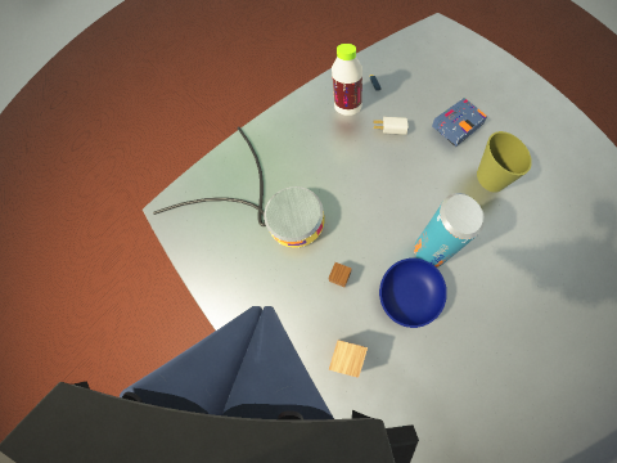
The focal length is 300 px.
The gap from the gripper tips to the can located at (450, 229) is around nine inches.
The gap from the gripper tips to the block located at (347, 358) is around nine inches.
In the photo, the bowl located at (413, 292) is found to the right of the gripper.
The straight-line distance between the gripper tips and the charger located at (393, 125) is seventeen inches.
Ignoring sideways offset, the surface at (268, 172) is ahead of the fingertips along the gripper's axis by fifteen inches.
Comparing the block located at (339, 274) with the surface at (427, 210), the fingertips are nearer to the block located at (339, 274).
